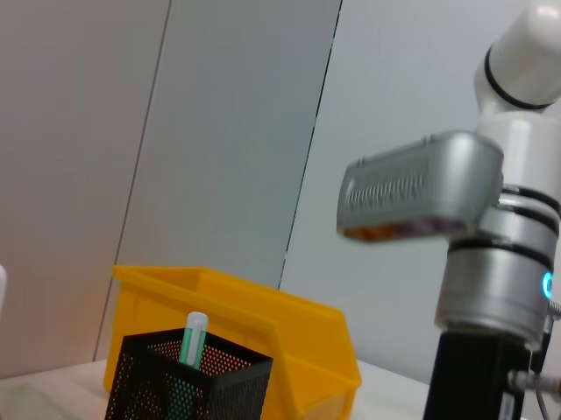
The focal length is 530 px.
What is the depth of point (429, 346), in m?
0.85
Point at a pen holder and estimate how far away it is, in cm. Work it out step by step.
Location: (154, 387)
Opposite edges: (116, 374), (269, 374)
Size in pixels = 269 − 116 = 153 px
Real size ≈ 9.7 cm
Depth = focal length × real size / size in pixels = 530 × 9.7 / 153 = 33.6 cm
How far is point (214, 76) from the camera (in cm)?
68.0
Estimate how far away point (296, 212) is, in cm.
96.3
